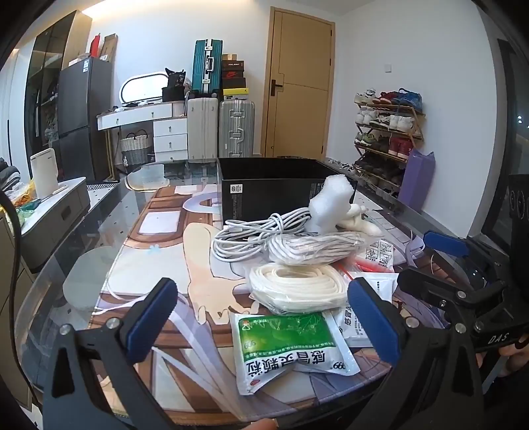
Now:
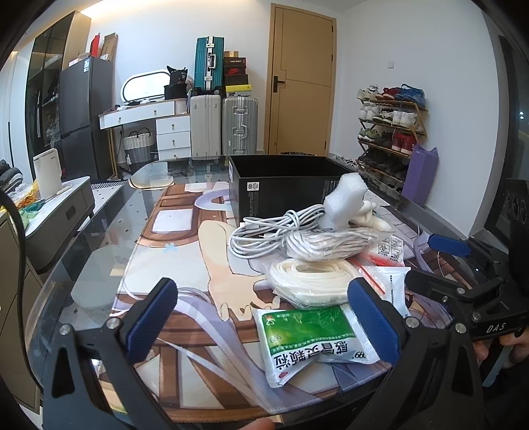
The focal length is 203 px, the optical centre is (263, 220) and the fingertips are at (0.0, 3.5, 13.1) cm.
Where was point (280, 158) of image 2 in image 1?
[266, 161]
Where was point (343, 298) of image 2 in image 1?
[324, 305]
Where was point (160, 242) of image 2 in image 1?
[145, 243]
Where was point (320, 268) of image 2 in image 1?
[302, 273]
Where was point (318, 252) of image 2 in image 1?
[297, 256]
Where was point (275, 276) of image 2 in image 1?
[254, 281]
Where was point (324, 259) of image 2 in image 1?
[305, 264]
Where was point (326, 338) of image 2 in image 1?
[302, 346]
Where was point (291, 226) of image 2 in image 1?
[274, 230]
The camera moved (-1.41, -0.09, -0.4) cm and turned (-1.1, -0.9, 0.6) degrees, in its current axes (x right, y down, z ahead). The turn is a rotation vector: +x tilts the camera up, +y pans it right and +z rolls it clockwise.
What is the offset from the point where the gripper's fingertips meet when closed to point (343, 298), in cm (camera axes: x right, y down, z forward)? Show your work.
Match in image 1: (324, 305)
Lens distortion: too large to triangulate
Estimated depth ≈ 13.9 cm
Right of the camera ≈ 6.1 cm
Down from the camera ≈ 6.0 cm
From the fingertips = (right, down, depth) - fingertips = (6.1, 6.0, 13.9) - (0.0, 3.5, 13.1) = (6.1, 2.5, 0.8) cm
Would the fingertips close on that exact spot? no
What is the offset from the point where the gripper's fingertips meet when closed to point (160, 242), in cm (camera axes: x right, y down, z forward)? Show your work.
Match in image 1: (145, 243)
Lens distortion: too large to triangulate
Estimated depth ≈ 21.5 cm
Right of the camera ≈ -12.1 cm
Down from the camera ≈ 2.6 cm
From the fingertips = (right, down, depth) - fingertips = (-12.1, 2.6, 21.5) - (0.0, 3.5, 13.1) = (-12.1, -0.9, 8.4) cm
Would the fingertips close on that exact spot? no
